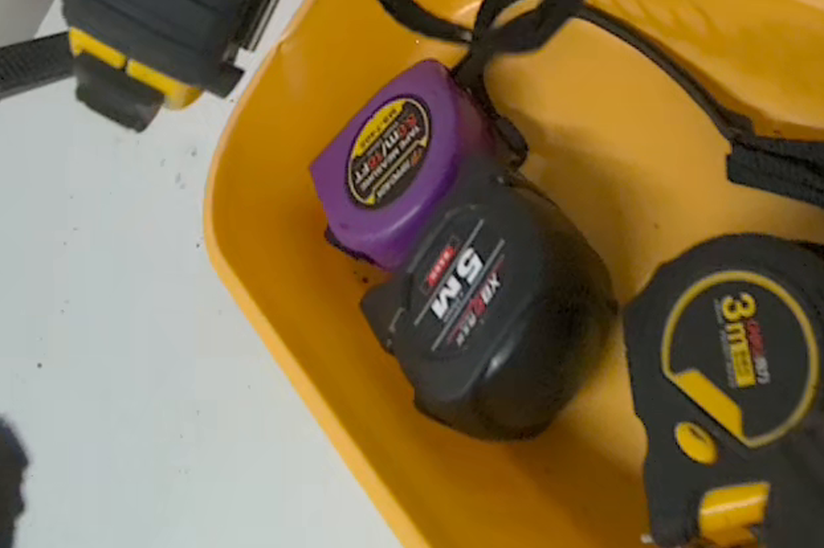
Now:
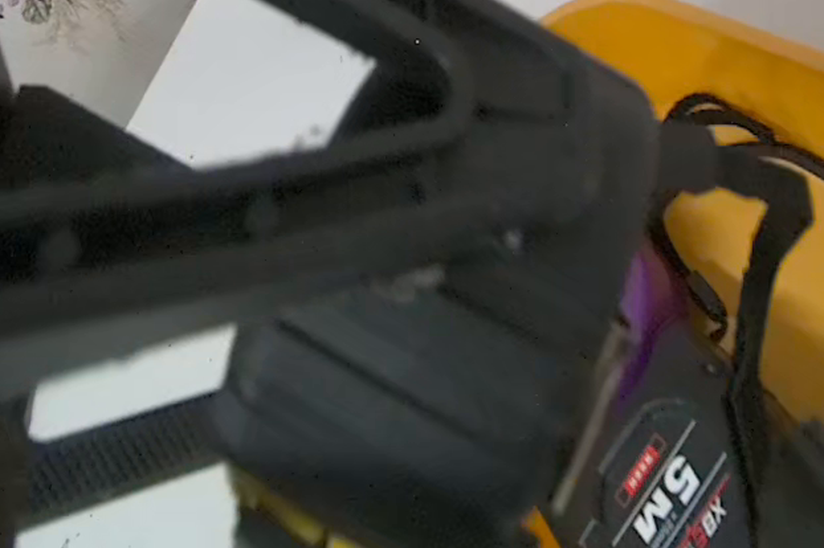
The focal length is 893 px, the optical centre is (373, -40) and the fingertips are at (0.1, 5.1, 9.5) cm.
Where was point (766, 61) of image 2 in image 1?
out of view
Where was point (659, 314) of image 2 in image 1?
[467, 145]
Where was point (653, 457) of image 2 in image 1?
[450, 253]
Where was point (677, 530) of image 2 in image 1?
[463, 303]
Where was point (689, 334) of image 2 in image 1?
[492, 161]
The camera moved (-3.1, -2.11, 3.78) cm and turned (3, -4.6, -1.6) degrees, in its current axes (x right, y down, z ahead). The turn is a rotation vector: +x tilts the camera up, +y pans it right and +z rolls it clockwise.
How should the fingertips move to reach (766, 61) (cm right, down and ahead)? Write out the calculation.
In image 1: out of view, so can't triangulate
Estimated depth ≈ 26.4 cm
Right of the camera ≈ 11.6 cm
Down from the camera ≈ 2.8 cm
From the fingertips = (right, down, depth) - fingertips = (11.6, 2.8, 26.4) - (0.1, 5.1, 9.5) = (11.5, -2.3, 16.9) cm
Between the fingers? no
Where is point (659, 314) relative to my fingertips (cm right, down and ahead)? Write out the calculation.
In image 1: (467, 145)
Lens distortion: small
With the camera's turn undone = (467, 145) rotated by (-3, 4.6, 1.6) degrees = (536, 200)
Shift in x = 536 - 659 = -123 px
Pixels from centre = 536 - 373 = 163 px
Depth = (focal length × move right - pixels from centre × move ahead) / shift = (893 × (-3.1) - 163 × 3.78) / (-123) = (-2768.3 - 616.14) / (-123) = -3384.44 / (-123) = 27.5 cm
Right of the camera ≈ 8.8 cm
Down from the camera ≈ 10.2 cm
From the fingertips = (right, down, depth) - fingertips = (8.8, 10.2, 27.5) - (0.1, 5.1, 9.5) = (8.7, 5.1, 18.0) cm
Between the fingers? no
